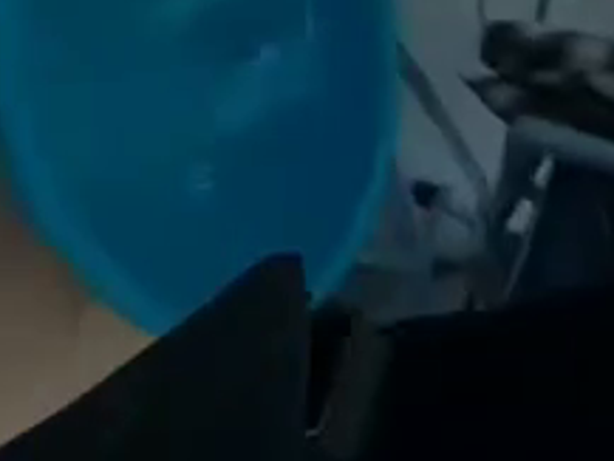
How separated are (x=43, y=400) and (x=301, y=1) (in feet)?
0.435

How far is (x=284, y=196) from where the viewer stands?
0.260 metres

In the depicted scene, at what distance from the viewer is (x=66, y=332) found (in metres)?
0.270

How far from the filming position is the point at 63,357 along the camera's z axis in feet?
0.885

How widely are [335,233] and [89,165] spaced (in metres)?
0.067

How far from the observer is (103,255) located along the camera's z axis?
20.6 centimetres

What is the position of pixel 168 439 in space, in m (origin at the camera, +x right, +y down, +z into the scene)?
(-0.009, 0.014, 0.064)

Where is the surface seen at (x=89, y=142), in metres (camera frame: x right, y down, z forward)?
(-0.056, -0.023, 0.244)

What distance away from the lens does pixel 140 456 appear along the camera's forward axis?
2.42 inches

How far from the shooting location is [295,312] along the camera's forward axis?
91mm

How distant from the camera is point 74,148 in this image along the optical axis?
0.786 ft

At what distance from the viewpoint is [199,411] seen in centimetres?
6.8

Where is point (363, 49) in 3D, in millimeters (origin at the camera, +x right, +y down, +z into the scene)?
(17, -53, 263)

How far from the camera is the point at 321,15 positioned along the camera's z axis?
265 mm
